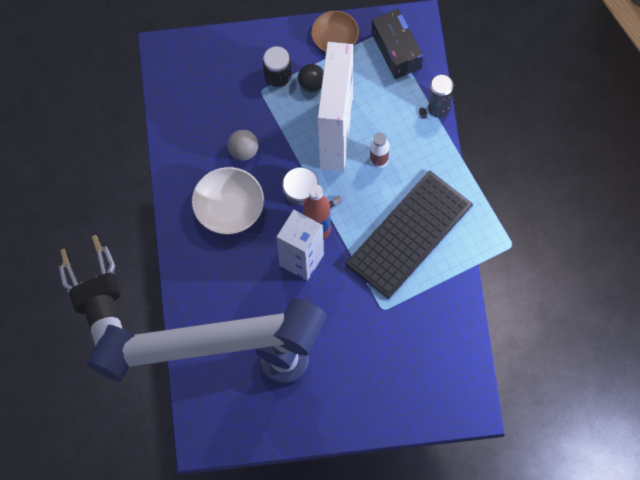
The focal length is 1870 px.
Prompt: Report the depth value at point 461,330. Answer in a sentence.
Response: Looking through the camera, point 461,330 is about 419 cm away.

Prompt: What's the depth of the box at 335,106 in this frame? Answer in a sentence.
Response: Seen from the camera, the box at 335,106 lies at a depth of 407 cm.

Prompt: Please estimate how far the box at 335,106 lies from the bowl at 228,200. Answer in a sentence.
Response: The bowl at 228,200 lies at a distance from the box at 335,106 of about 40 cm.

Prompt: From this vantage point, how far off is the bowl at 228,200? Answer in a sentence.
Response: The depth of the bowl at 228,200 is 431 cm.

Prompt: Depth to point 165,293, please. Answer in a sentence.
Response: Looking through the camera, point 165,293 is about 424 cm away.

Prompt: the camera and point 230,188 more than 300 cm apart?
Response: yes

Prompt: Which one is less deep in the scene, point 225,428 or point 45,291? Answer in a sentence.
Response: Between point 225,428 and point 45,291, the one more in the foreground is point 225,428.

